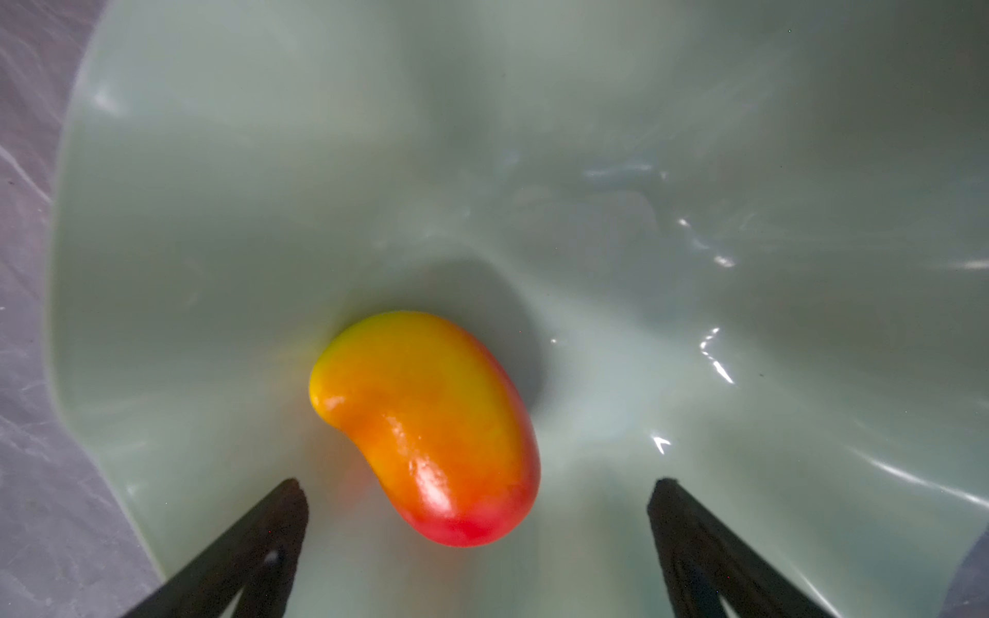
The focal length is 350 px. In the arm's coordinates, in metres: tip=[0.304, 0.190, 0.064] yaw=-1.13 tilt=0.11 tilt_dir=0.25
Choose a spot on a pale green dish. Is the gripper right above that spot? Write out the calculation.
Pale green dish: at (214, 214)
Where the gripper would land: (478, 485)
Offset right in the image: about -0.053 m
Offset up in the image: about 0.071 m
Image right, in the arm's axes = (cos(yaw), sin(yaw)) = (cos(-1.13), sin(-1.13)) = (0.427, -0.904)
Image up, in the arm's axes = (-sin(yaw), cos(yaw)) = (0.904, 0.427)
Move = offset right * image right + offset up * image up = -0.053 * (0.427, -0.904) + 0.071 * (0.904, 0.427) = (0.042, 0.078) m
Target = tip + move = (0.304, 0.190) + (0.042, 0.078) = (0.346, 0.268) m
Length of the move = sqrt(0.042^2 + 0.078^2) = 0.089 m
Lined up (within 0.02 m)? 0.089 >= 0.02, so no
